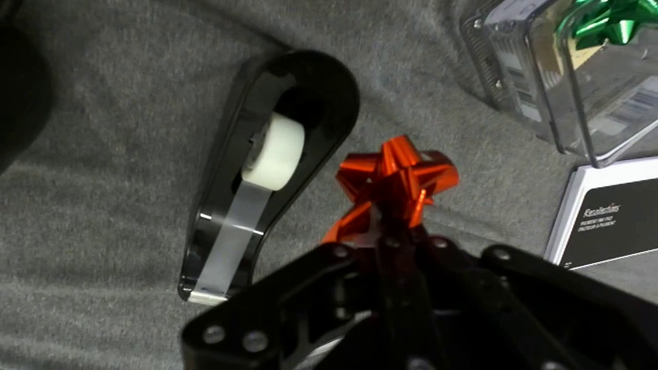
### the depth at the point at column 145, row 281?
28.3 centimeters

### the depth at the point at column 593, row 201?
37.9 centimeters

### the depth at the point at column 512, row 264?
11.4 centimeters

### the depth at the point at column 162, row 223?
26.8 centimeters

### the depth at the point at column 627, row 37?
20.7 centimeters

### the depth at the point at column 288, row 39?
23.7 centimeters

